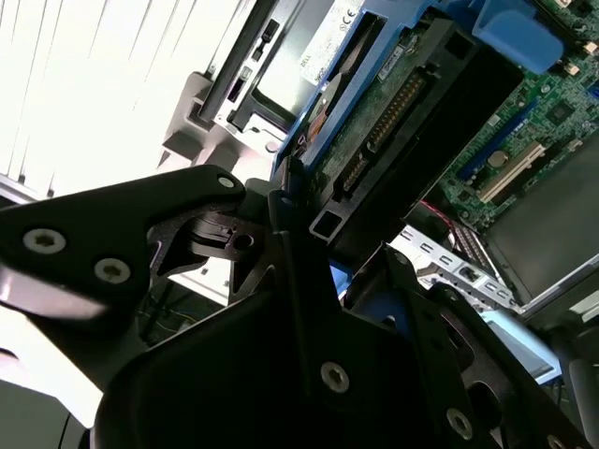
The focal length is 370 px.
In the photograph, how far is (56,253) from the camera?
6.6cm

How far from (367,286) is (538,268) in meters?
0.34

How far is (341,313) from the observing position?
0.08 meters

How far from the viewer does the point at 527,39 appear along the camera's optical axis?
0.298 ft

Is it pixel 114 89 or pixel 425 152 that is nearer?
pixel 425 152

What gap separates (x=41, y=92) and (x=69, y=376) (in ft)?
1.60

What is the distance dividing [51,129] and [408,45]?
48.8cm

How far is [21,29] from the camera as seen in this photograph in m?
0.40

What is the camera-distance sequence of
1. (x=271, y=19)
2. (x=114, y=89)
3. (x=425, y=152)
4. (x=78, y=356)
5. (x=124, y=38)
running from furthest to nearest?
1. (x=114, y=89)
2. (x=124, y=38)
3. (x=271, y=19)
4. (x=425, y=152)
5. (x=78, y=356)

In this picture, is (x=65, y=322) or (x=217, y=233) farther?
(x=217, y=233)

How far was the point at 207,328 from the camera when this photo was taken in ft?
0.23

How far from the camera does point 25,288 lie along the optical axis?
6.3 centimetres

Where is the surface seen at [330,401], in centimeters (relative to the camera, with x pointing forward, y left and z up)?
(6.3, -0.6, -3.1)

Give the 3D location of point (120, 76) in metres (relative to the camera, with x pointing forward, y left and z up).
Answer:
(0.416, 0.202, 0.166)

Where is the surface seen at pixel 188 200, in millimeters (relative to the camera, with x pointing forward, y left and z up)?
(96, 28, 6)

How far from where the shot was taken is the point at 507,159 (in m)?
0.42

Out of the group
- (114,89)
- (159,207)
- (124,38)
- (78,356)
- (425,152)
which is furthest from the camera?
(114,89)

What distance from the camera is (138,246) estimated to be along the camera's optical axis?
7.6 cm

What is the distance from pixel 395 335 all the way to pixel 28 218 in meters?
0.08

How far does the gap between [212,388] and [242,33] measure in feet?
0.74

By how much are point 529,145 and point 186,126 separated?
39.1cm

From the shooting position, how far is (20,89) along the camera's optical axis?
17.00 inches

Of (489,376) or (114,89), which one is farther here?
(114,89)
